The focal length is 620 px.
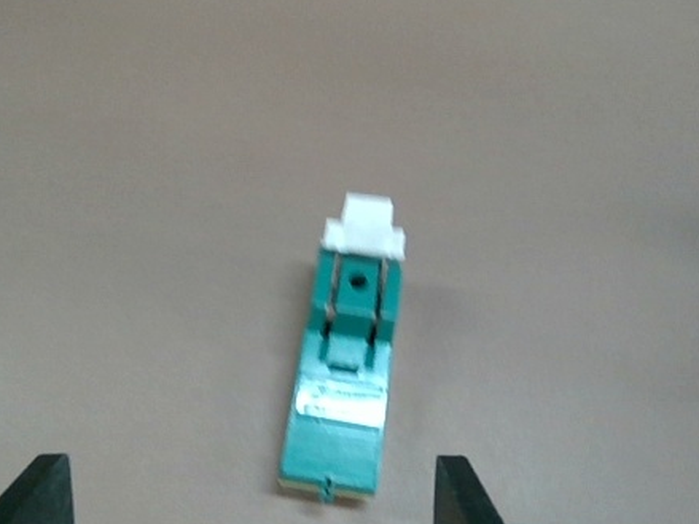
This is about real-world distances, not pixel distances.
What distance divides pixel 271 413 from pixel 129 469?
7.2 centimetres

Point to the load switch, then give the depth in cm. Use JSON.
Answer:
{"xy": [347, 362], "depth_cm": 29.1}

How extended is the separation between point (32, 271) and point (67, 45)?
174 mm

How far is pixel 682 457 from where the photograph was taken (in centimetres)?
32.1

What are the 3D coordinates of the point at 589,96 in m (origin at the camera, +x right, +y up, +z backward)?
(0.164, 0.114, -0.435)

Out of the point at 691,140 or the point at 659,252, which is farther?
the point at 691,140

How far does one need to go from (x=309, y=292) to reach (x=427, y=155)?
0.123 m

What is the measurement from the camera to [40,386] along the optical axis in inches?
11.77

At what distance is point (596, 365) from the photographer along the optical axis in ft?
1.116

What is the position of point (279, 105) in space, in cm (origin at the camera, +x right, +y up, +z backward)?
(-4.6, 10.2, -40.1)

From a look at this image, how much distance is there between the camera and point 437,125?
1.338ft

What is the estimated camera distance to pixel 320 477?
0.268 metres

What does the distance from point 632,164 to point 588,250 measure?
0.078 meters

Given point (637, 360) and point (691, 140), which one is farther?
point (691, 140)

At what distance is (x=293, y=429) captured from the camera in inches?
10.88

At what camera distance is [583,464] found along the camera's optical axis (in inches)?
12.36

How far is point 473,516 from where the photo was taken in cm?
12.3

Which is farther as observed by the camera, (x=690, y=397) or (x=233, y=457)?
(x=690, y=397)
